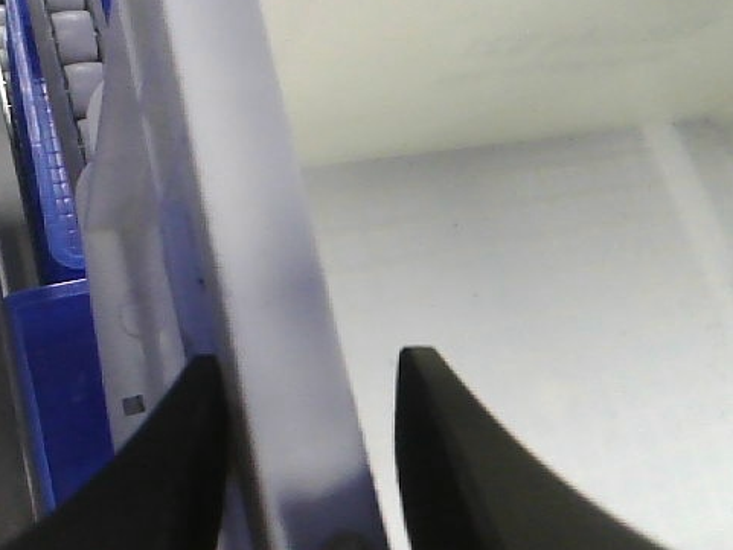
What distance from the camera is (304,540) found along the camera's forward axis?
9.7 cm

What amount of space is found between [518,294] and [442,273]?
40 millimetres

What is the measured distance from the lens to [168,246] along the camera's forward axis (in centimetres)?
13.7

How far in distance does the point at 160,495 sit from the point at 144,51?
0.09m

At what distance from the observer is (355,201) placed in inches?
13.81

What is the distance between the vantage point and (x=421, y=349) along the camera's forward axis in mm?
116

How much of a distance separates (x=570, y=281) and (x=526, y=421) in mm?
76

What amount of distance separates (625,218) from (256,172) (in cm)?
33.2

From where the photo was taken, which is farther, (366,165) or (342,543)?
(366,165)

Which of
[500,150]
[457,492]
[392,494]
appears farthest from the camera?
[500,150]

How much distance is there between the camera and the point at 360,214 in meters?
0.35

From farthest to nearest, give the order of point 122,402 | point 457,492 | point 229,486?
1. point 122,402
2. point 229,486
3. point 457,492

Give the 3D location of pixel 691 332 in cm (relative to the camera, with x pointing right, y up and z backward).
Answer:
(16.3, -2.8, -39.8)

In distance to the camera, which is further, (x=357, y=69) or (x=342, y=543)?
(x=357, y=69)

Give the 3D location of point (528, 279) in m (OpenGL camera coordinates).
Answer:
(0.077, -0.002, -0.370)

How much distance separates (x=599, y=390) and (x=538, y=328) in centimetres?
4.0

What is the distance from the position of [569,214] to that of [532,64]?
103mm

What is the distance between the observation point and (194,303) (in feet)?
0.40

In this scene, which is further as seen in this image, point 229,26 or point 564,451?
point 564,451

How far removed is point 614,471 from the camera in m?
0.36

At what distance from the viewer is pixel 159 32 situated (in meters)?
0.12

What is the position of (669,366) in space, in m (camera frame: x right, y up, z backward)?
(0.148, -0.044, -0.387)

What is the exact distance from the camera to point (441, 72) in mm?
292
